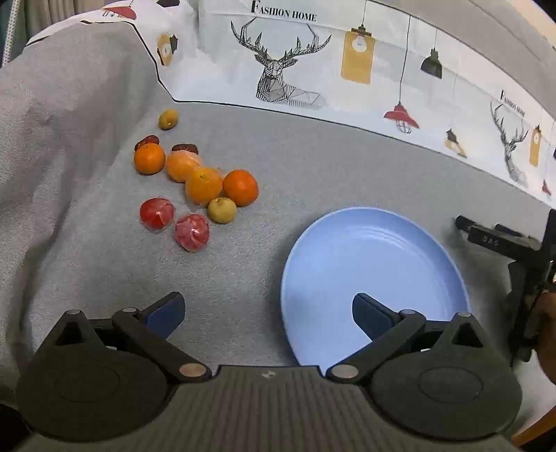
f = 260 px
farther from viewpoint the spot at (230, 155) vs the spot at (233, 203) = the spot at (230, 155)
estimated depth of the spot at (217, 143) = 31.9 cm
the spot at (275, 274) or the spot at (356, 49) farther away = the spot at (356, 49)
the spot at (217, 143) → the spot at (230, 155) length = 3.1 cm
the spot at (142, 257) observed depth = 21.7 cm
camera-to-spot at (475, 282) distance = 24.8 cm
